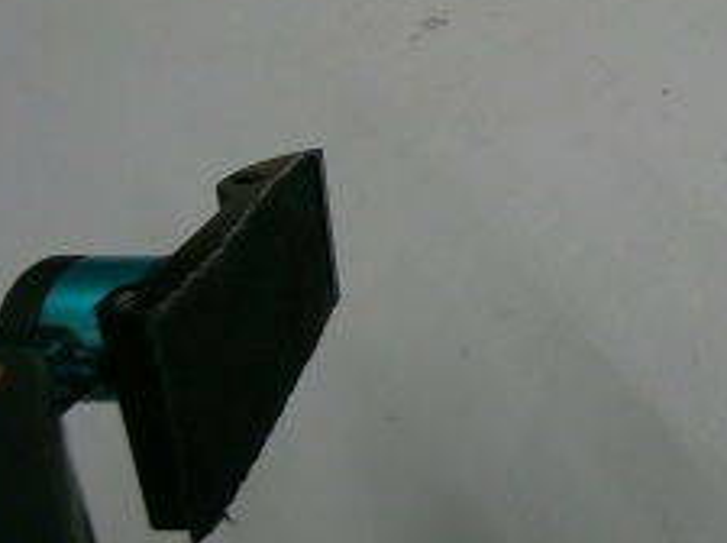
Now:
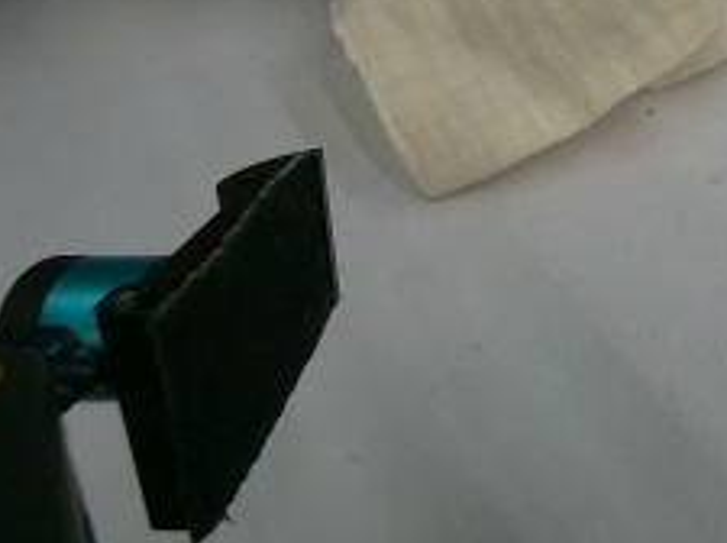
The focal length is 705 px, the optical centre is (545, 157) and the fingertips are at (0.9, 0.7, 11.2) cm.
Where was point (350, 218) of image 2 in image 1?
[353, 207]
